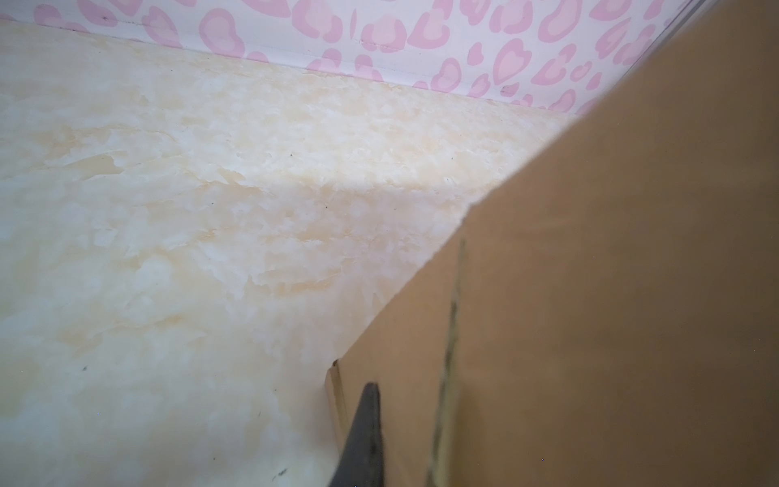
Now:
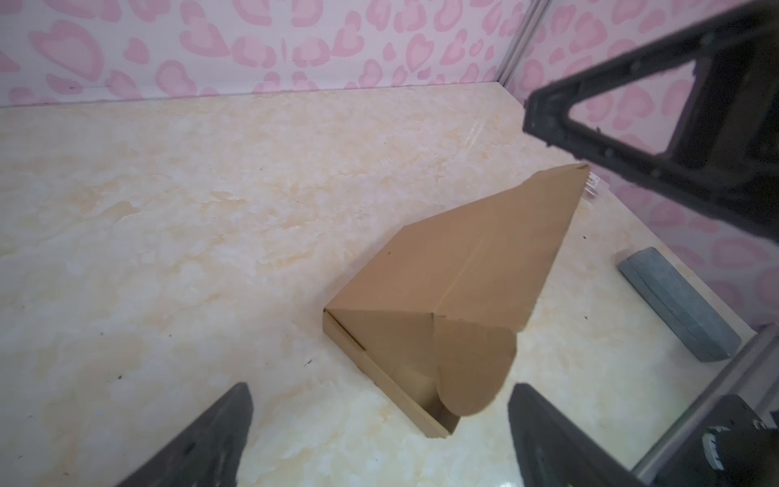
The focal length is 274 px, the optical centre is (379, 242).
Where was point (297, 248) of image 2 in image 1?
[310, 272]
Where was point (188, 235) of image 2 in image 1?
[169, 220]
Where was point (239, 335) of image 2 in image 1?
[187, 394]
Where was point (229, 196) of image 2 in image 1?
[240, 180]
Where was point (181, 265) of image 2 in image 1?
[145, 259]
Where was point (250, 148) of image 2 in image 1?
[284, 127]
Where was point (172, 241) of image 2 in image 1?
[145, 223]
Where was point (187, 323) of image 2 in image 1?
[118, 354]
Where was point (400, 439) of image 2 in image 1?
out of view
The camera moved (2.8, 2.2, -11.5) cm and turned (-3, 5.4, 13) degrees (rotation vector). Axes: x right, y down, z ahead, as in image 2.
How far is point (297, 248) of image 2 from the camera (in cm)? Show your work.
Match in image 1: (310, 272)
Lens distortion: small
With the camera's turn undone = (310, 272) rotated by (3, -5.4, -13) degrees = (290, 276)
Parallax in y = 276 - 248 = 28 px
Pixels from centre = 276 - 242 = 34 px
Depth = (focal length * move down - pixels from centre * move ahead) / parallax = (274 * 2.2 - 34 * (-11.5)) / 28 = (602.8 - (-391)) / 28 = 993.8 / 28 = 35.5 cm
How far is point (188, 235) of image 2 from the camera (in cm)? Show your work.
Match in image 1: (169, 220)
Lens distortion: small
With the camera's turn undone = (169, 220) rotated by (3, -5.4, -13) degrees = (123, 258)
Parallax in x = 123 - 188 = -65 px
Pixels from centre = 123 - 379 = -256 px
Depth = (focal length * move right - pixels from centre * move ahead) / parallax = (274 * 2.8 - (-256) * (-11.5)) / (-65) = (767.2 - 2944) / (-65) = -2176.8 / (-65) = 33.5 cm
